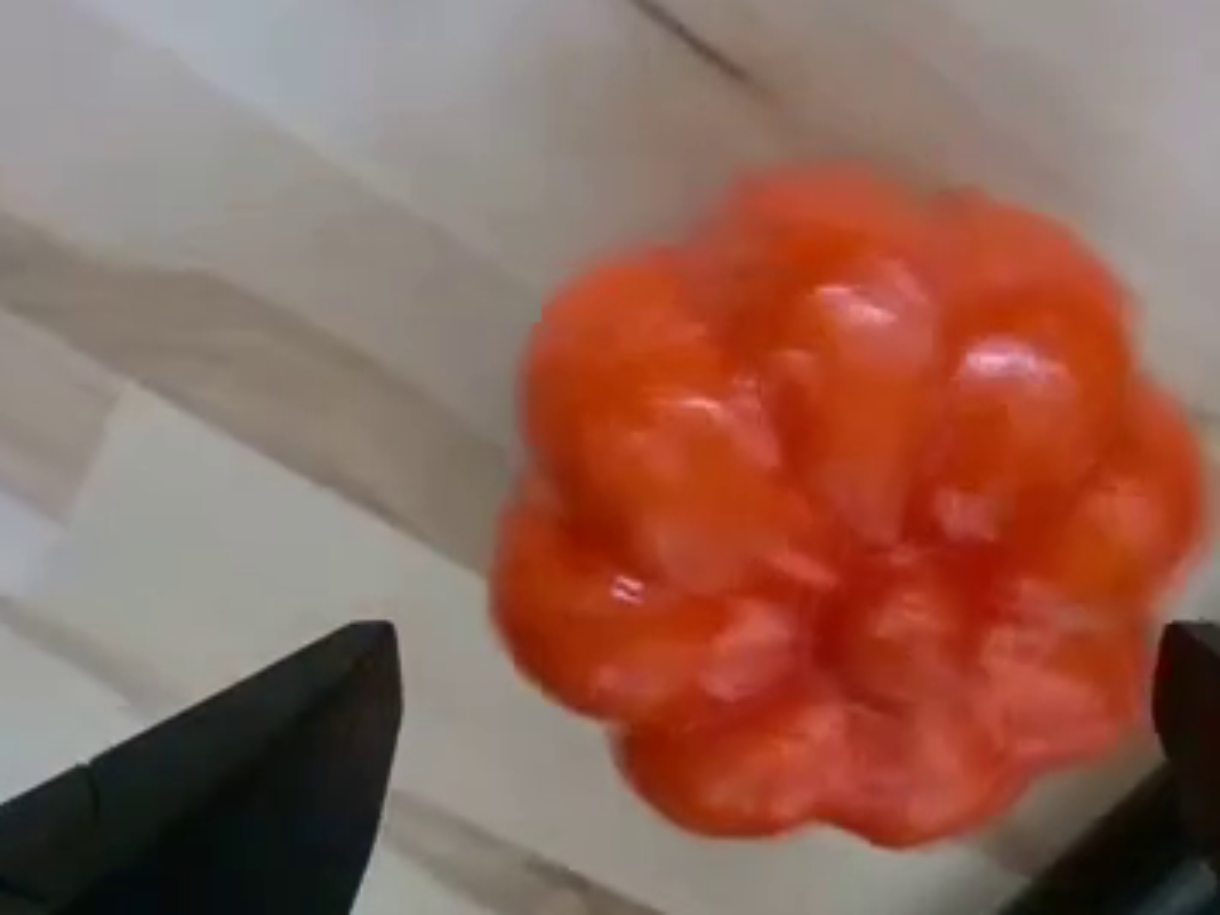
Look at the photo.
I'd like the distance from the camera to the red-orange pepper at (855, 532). around 111 millimeters
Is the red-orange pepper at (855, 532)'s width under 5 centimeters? no
